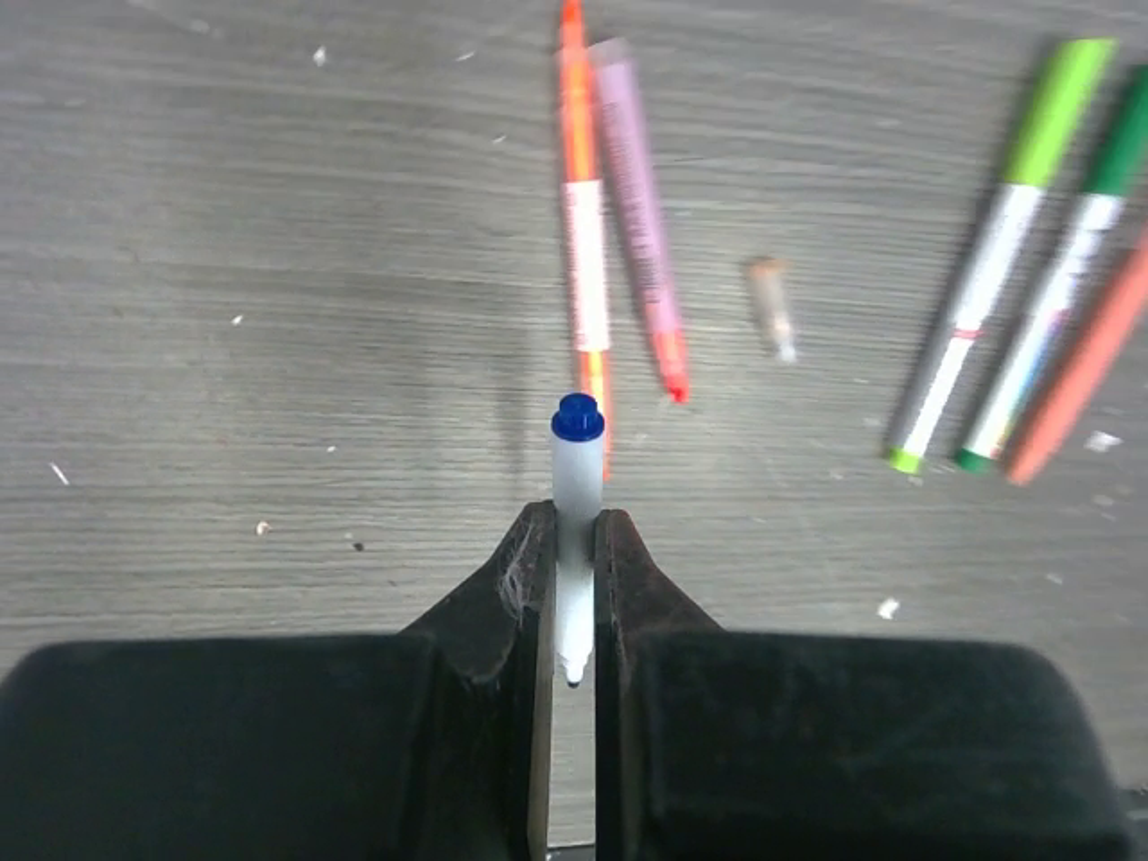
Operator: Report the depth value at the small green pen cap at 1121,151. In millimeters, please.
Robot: ~221 mm
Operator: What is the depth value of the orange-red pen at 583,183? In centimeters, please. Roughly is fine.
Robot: ~19 cm
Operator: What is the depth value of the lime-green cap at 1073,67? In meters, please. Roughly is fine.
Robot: ~0.21 m
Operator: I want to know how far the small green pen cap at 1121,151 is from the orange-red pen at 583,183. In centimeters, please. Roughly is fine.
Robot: ~18 cm
